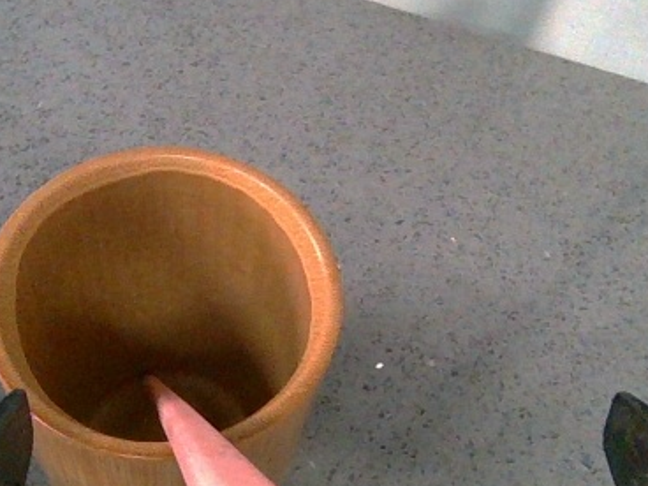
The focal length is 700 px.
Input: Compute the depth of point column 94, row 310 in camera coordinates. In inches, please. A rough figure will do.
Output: around 8 inches
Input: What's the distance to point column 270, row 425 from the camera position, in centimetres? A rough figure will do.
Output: around 14 centimetres
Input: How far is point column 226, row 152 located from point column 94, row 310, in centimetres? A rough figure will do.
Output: around 16 centimetres
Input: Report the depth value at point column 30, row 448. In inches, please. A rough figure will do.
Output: around 4 inches
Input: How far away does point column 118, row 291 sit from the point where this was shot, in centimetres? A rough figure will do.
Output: around 20 centimetres
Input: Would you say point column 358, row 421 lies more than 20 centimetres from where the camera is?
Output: yes
